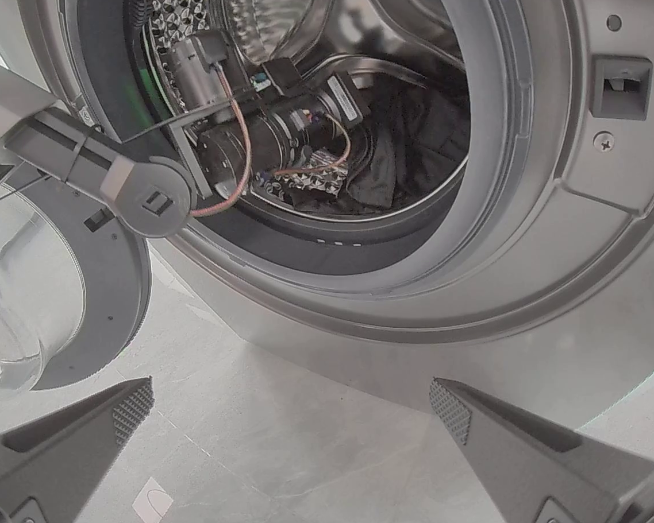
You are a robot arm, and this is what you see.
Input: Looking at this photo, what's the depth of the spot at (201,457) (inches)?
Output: The camera is 18.7 in from the spot at (201,457).
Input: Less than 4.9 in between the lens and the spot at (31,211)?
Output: No.
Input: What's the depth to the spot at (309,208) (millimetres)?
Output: 320 mm.
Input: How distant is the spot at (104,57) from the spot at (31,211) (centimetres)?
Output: About 18.2 cm, straight-line.
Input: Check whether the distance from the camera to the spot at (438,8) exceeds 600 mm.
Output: No.
